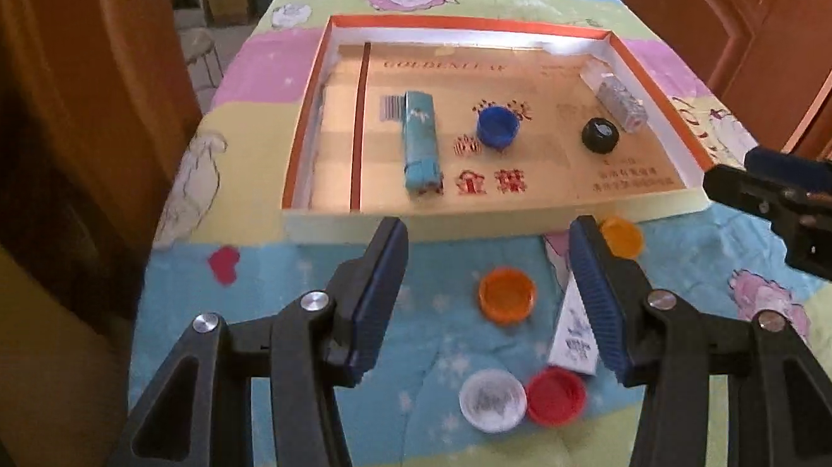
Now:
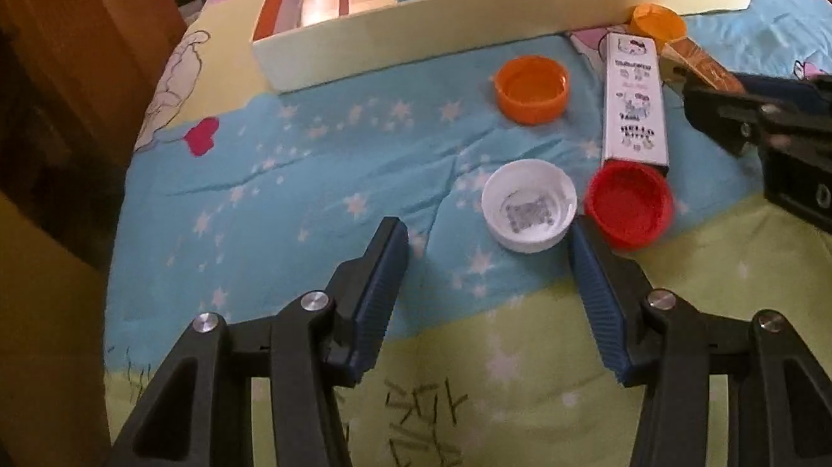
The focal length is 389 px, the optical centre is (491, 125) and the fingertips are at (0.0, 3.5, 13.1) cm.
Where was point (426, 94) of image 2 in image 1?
[422, 281]
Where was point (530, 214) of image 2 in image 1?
[491, 404]
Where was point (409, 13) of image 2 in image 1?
[420, 222]
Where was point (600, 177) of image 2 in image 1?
[543, 378]
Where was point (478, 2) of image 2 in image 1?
[478, 220]
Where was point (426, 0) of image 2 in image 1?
[431, 211]
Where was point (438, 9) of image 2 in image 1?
[441, 220]
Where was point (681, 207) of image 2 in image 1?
[597, 401]
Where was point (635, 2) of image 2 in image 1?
[604, 216]
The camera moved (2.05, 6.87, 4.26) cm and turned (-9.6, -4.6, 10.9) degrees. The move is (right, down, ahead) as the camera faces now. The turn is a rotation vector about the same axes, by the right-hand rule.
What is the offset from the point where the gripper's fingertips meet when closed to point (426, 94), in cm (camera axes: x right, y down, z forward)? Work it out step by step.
Match in image 1: (422, 281)
Lens distortion: too large to triangulate
Depth by eye ≈ 16.8 cm
Right of the camera = (x − centre x) × depth ÷ focal length = (426 − 491) × 16.8 ÷ 389 = -2.8 cm
Down from the camera = (y − centre y) × depth ÷ focal length = (94 − 125) × 16.8 ÷ 389 = -1.3 cm
Offset = (right, down, depth) − fingertips = (-2.8, -1.3, 16.8) − (0.0, 3.5, 13.1) = (-2.8, -4.8, 3.7) cm
Is that point where the fingertips would close? no
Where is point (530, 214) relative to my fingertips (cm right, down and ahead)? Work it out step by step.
Match in image 1: (491, 404)
Lens distortion: too large to triangulate
Depth by eye ≈ 12.2 cm
Right of the camera = (x − centre x) × depth ÷ focal length = (530 − 491) × 12.2 ÷ 389 = 1.2 cm
Down from the camera = (y − centre y) × depth ÷ focal length = (214 − 125) × 12.2 ÷ 389 = 2.8 cm
Offset = (right, down, depth) − fingertips = (1.2, 2.8, 12.2) − (0.0, 3.5, 13.1) = (1.2, -0.7, -0.9) cm
Is that point where the fingertips would close? yes
